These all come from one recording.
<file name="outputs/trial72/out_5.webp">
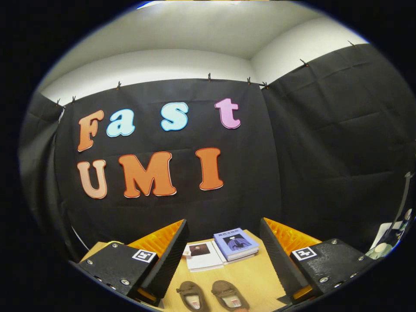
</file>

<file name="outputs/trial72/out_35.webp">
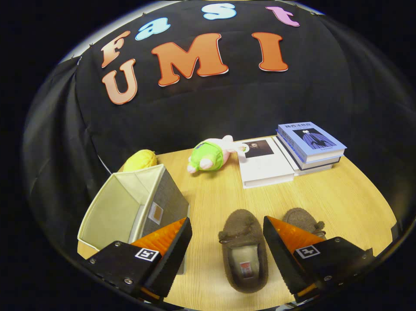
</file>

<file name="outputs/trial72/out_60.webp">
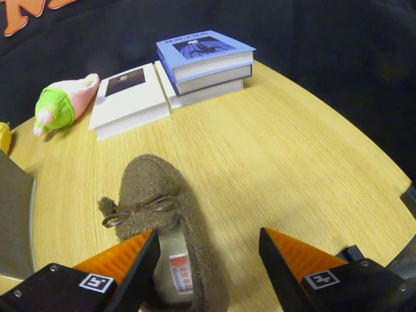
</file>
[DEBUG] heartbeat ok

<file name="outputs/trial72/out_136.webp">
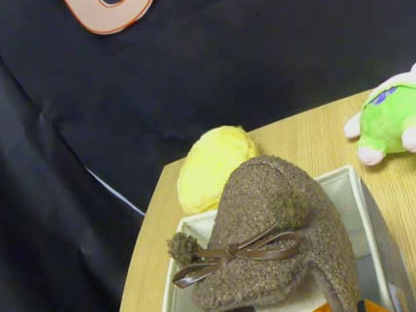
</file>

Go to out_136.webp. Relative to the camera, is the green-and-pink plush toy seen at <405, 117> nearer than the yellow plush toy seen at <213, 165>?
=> Yep
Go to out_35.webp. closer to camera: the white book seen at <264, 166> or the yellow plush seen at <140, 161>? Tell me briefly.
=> The white book, I think.
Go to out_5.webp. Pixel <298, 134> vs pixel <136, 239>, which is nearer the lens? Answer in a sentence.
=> Pixel <136, 239> is closest.
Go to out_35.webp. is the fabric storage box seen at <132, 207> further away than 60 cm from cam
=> Nope
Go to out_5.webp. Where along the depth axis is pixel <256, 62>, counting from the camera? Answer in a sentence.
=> That's 172.4 cm.
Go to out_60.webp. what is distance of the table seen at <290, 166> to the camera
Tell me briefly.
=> Maybe 26.5 cm.
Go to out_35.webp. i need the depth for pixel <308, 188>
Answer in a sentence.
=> It's roughly 32.1 cm from the lens.
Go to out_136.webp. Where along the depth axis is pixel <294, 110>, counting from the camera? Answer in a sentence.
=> The camera is 77.0 cm from pixel <294, 110>.
